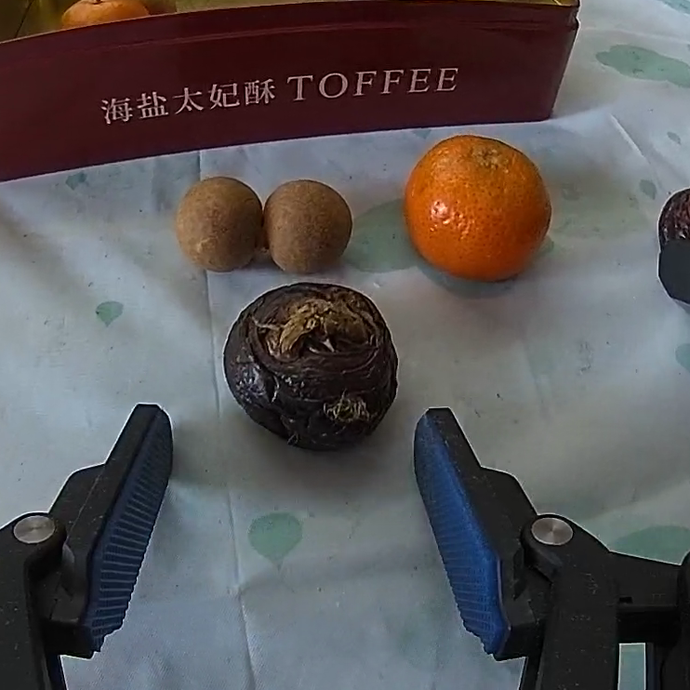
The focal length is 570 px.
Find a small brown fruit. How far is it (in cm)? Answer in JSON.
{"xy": [218, 221], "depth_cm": 14.5}
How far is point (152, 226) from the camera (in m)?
0.169
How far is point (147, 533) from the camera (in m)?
0.100
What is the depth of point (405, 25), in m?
0.170
